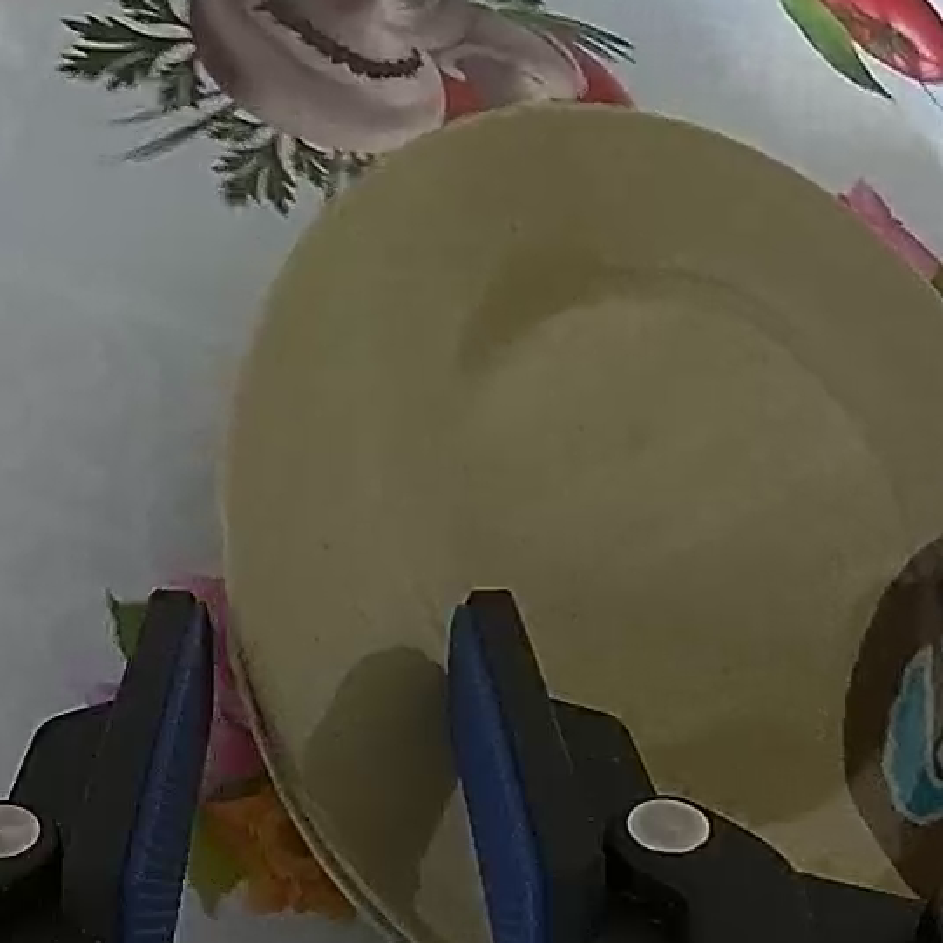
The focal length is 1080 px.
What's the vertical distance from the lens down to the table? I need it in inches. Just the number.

5.8

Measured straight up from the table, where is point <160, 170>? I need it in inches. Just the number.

0.0

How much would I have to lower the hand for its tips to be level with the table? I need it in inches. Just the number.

0.9

